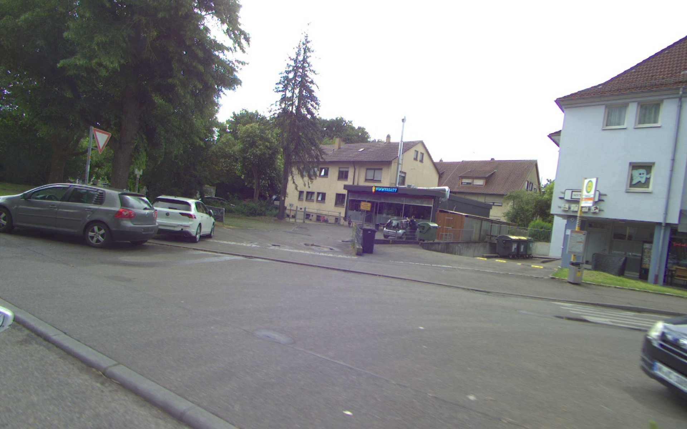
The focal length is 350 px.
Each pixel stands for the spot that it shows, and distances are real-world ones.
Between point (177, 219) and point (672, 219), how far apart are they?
20.6 meters

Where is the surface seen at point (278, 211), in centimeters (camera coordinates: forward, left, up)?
(3111, 589, 107)

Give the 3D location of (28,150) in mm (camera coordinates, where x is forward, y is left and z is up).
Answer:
(30492, 27386, 6123)

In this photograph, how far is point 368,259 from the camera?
517 inches

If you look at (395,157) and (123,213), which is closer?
(123,213)

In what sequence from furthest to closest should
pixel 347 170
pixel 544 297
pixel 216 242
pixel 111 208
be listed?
pixel 347 170
pixel 216 242
pixel 544 297
pixel 111 208

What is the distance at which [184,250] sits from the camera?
1068cm

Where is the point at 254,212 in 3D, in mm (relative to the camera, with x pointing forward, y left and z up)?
(30180, 7700, 910)

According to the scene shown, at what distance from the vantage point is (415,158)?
36.8 meters

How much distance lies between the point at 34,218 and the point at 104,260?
3060 mm

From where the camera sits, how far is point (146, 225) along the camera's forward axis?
9449 millimetres

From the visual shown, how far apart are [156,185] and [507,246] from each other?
105 feet

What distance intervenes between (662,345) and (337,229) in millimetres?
26027

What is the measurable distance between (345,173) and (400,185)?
21.5 feet

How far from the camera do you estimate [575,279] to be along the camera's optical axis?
12.1 meters

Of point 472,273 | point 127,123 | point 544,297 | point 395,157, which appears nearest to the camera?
point 544,297

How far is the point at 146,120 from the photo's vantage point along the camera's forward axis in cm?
1849

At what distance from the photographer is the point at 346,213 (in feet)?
119

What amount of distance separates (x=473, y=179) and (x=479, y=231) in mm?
24006

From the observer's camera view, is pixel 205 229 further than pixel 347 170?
No

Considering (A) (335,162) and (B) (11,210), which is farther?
(A) (335,162)

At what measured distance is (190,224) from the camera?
37.5 feet

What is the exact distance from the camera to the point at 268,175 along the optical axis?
108ft
